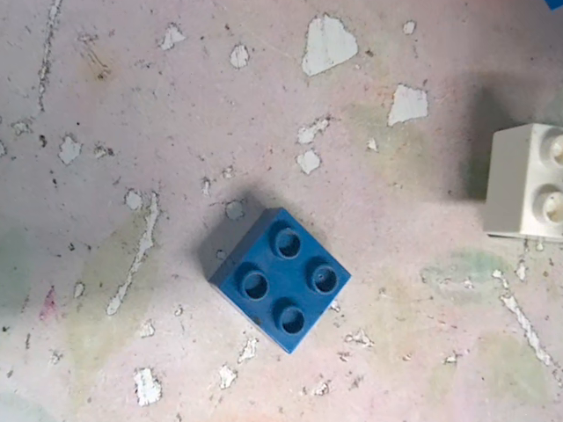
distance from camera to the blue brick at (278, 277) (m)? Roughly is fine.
Roughly 0.18 meters

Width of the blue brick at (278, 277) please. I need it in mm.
Roughly 34 millimeters

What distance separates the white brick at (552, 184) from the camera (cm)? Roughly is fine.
Roughly 19 centimeters

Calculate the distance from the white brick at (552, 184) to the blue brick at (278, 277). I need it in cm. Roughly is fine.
Roughly 9 centimeters

